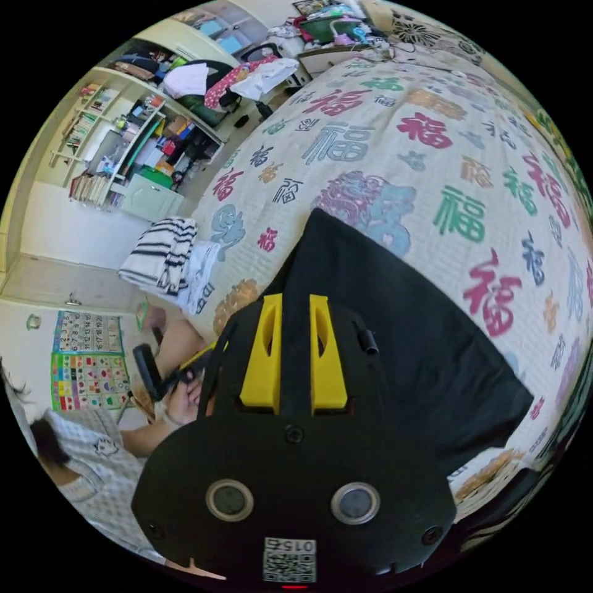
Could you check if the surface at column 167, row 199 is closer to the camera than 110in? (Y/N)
Y

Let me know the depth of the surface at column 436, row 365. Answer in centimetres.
Approximately 17.1cm.

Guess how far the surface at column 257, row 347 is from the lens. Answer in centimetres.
The depth is 7.9cm.

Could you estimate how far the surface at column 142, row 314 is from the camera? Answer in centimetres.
112.0cm, roughly.

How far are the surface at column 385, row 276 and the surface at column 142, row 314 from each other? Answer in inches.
They're about 66.8in apart.

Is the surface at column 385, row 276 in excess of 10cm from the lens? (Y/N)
Y

